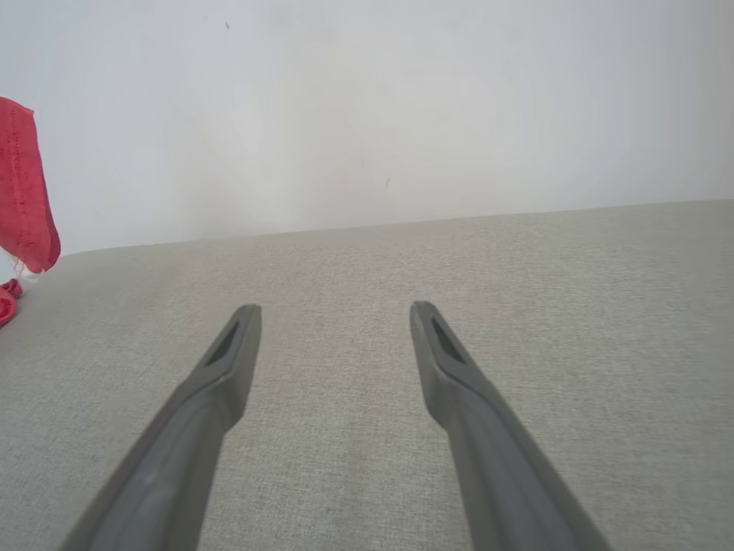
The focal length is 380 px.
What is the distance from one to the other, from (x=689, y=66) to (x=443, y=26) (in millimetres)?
290

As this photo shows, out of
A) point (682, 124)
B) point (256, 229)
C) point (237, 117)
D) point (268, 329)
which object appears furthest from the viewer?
point (256, 229)

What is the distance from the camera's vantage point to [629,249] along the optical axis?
12.66 inches

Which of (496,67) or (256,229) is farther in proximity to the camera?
(256,229)

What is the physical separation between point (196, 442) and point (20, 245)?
28.4 cm

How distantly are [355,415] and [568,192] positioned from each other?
0.48 meters

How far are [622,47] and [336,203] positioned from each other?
0.41 metres

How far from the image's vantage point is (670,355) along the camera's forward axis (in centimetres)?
22.0

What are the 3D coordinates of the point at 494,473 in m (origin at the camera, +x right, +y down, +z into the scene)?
(0.022, 0.034, 0.063)

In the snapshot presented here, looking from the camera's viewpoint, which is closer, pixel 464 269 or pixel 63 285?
pixel 464 269

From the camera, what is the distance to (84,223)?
74.2cm

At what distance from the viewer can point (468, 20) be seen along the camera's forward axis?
0.47 metres

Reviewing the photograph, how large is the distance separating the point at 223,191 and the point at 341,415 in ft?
1.76

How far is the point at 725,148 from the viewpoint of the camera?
48.0cm

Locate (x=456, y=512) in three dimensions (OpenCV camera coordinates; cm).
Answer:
(4.2, 11.2, 16.8)

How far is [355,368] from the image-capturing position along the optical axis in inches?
9.77

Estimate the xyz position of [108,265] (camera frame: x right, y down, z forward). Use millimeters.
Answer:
(-348, -14, 482)

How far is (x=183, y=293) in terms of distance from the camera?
14.53 inches

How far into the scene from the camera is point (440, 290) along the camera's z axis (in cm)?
30.6

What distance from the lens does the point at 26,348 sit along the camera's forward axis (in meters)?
0.34

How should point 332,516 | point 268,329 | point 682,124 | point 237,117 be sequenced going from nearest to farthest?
point 332,516 → point 268,329 → point 682,124 → point 237,117

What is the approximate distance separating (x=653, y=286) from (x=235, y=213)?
603 millimetres

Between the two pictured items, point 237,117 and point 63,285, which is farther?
point 237,117
